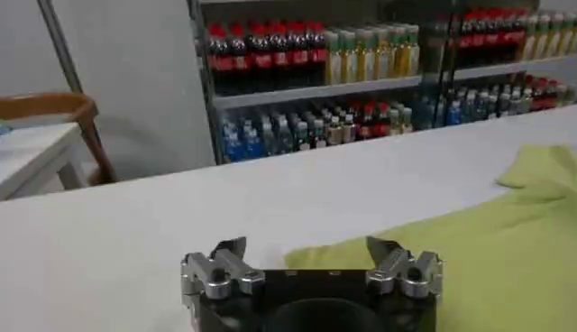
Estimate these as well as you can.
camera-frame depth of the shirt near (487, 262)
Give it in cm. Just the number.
24.9

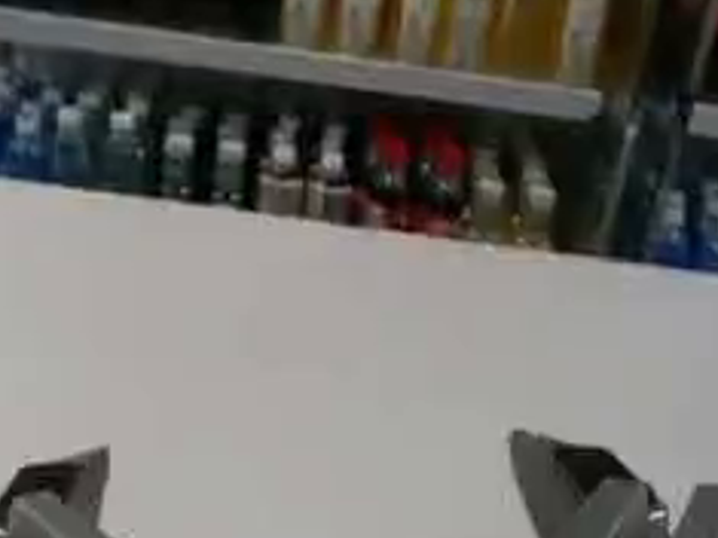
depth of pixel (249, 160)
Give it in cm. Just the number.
141.7

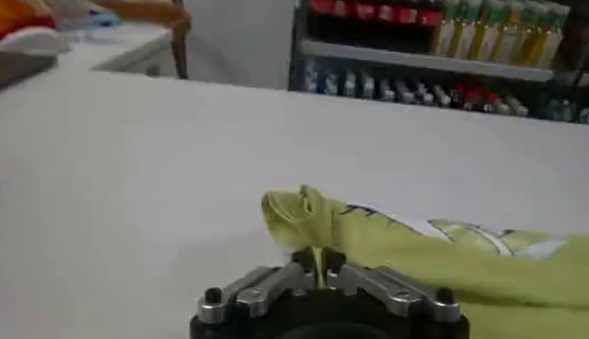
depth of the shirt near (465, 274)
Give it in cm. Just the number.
25.0

